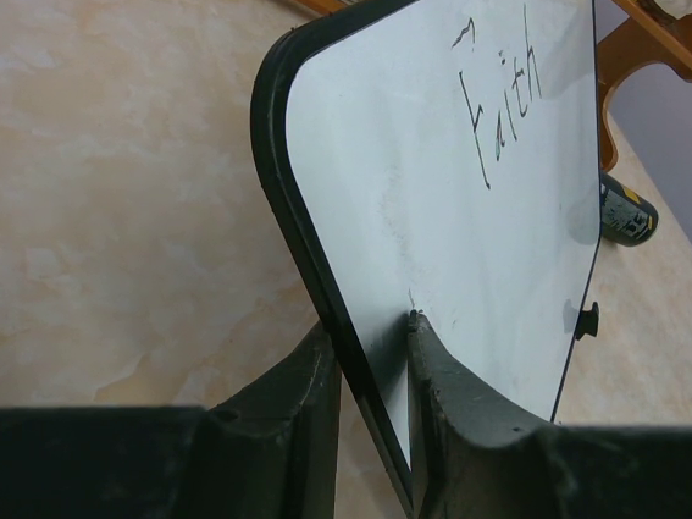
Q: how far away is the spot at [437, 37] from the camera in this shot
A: About 169 mm from the camera.
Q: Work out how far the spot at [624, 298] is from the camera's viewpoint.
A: The spot at [624, 298] sits about 517 mm away.
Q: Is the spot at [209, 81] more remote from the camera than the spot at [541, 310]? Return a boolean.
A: True
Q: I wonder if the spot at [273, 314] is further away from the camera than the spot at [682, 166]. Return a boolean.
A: False
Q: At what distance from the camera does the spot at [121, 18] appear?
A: The camera is 324 mm from the spot at [121, 18].
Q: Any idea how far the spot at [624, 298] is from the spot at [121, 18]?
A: The distance is about 541 mm.
